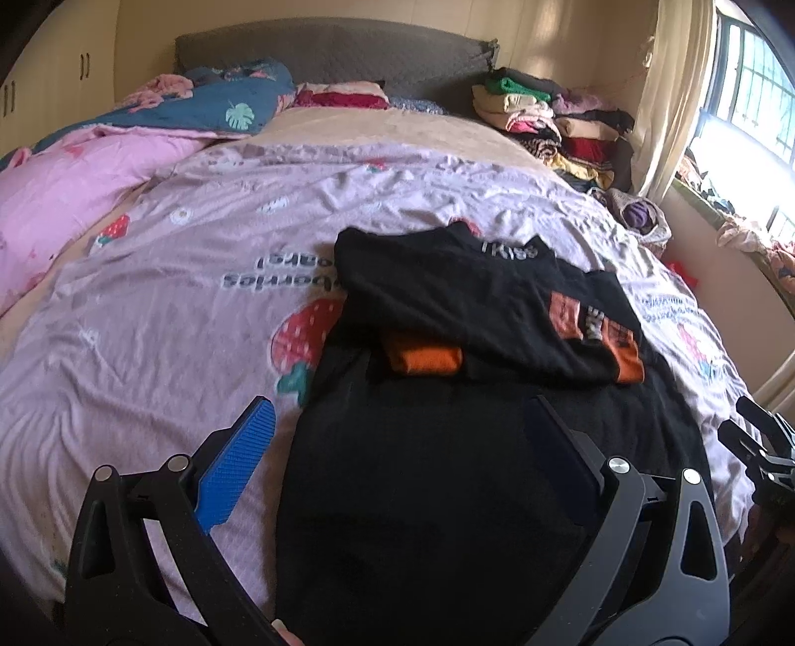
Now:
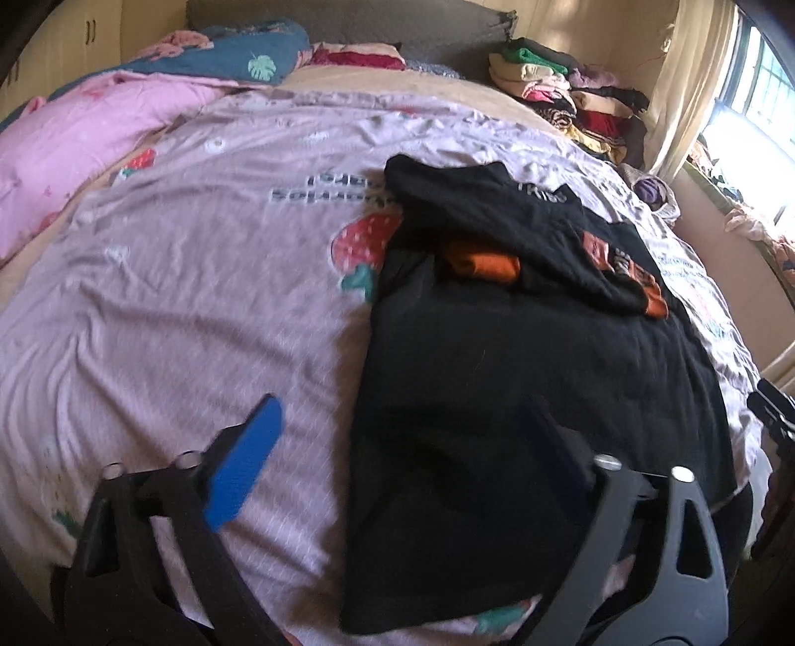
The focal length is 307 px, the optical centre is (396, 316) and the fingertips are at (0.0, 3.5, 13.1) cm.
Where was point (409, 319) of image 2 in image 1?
[333, 432]
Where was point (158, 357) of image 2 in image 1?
[123, 449]
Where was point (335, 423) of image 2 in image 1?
[262, 524]
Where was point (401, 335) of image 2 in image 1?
[323, 451]
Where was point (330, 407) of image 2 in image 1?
[258, 510]
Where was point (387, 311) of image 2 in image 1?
[311, 424]
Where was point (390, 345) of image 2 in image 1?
[307, 462]
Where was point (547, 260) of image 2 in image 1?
[493, 347]
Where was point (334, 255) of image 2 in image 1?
[273, 353]
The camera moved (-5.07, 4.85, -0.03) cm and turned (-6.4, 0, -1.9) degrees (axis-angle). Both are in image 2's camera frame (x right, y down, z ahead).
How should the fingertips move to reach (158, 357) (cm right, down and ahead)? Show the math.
Match in image 1: (123, 449)
Lens distortion: too large to triangulate
Depth ≈ 14.8 cm
Right of the camera ≈ -14.9 cm
Down from the camera ≈ 2.5 cm
Offset = (right, down, depth) − fingertips = (-14.9, 2.5, 14.8) − (0.0, 3.5, 13.1) = (-14.9, -1.0, 1.7) cm
Between the fingers? no
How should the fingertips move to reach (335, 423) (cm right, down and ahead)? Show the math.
Match in image 1: (262, 524)
Lens distortion: too large to triangulate
Depth ≈ 15.2 cm
Right of the camera ≈ -3.2 cm
Down from the camera ≈ 5.6 cm
Offset = (right, down, depth) − fingertips = (-3.2, 5.6, 15.2) − (0.0, 3.5, 13.1) = (-3.2, 2.1, 2.1) cm
Between the fingers? no
